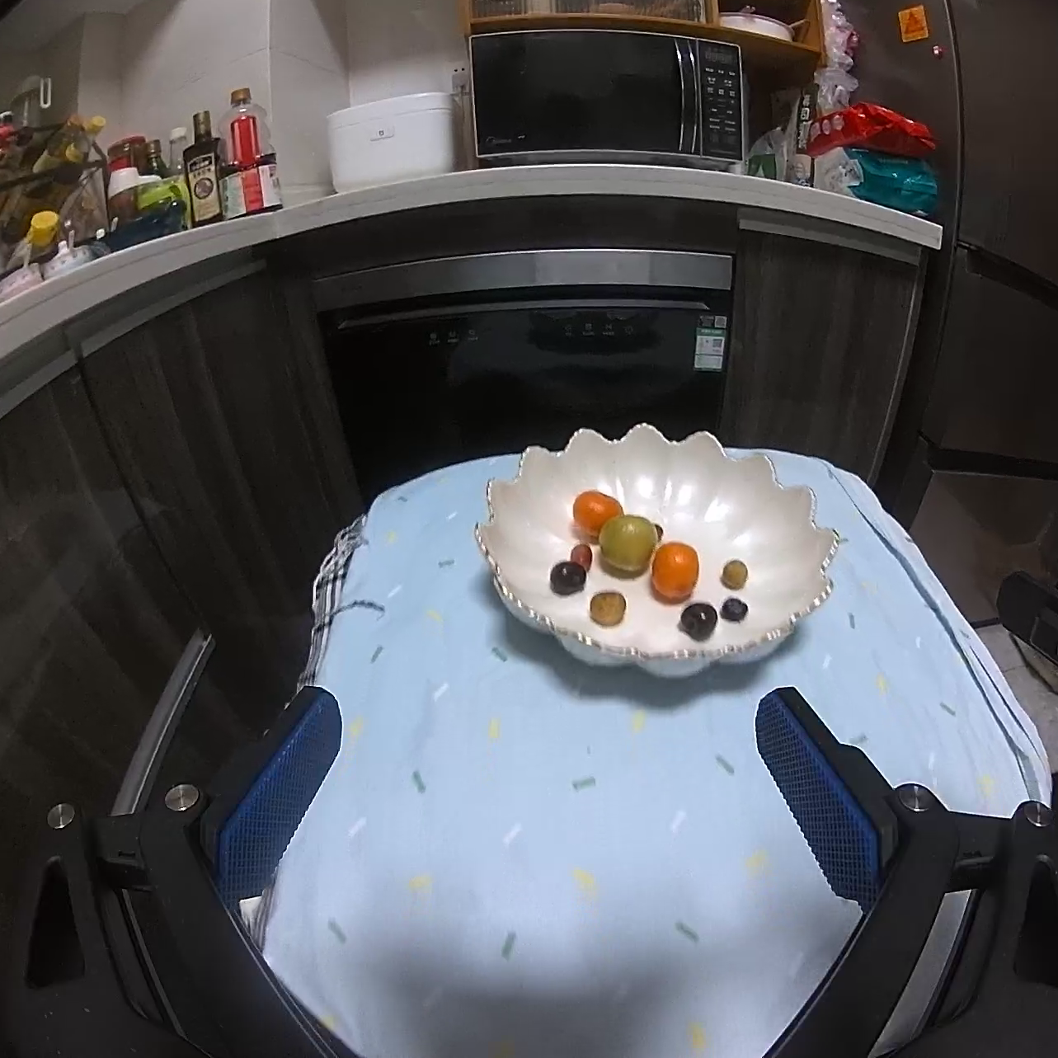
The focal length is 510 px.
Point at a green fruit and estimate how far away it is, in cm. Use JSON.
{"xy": [627, 543], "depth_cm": 38.8}
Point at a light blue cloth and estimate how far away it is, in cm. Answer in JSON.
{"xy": [554, 778], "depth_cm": 28.3}
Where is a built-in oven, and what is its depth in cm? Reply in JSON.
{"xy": [528, 373], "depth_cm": 67.7}
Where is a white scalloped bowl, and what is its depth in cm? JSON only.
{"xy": [759, 514], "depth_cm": 42.6}
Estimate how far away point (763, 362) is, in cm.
65.2
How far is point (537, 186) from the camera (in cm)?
48.5
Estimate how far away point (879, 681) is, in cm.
30.9
